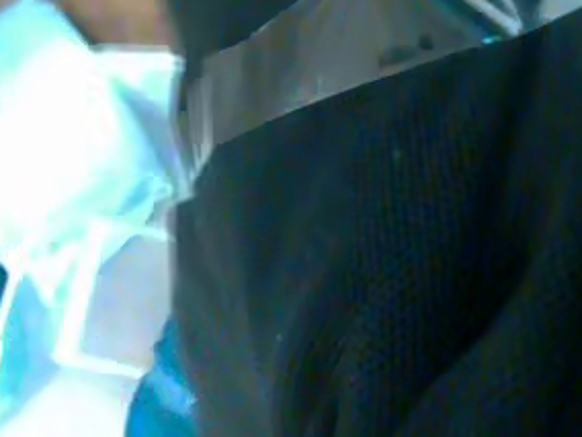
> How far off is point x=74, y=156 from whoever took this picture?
Around 54.9 cm.
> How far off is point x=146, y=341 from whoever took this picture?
Around 43.2 cm.
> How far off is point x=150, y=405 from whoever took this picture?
Around 37.9 cm.
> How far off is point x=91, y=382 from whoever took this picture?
Around 53.3 cm.
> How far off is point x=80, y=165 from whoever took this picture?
Around 54.3 cm.
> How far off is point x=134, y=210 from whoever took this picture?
Around 53.0 cm.
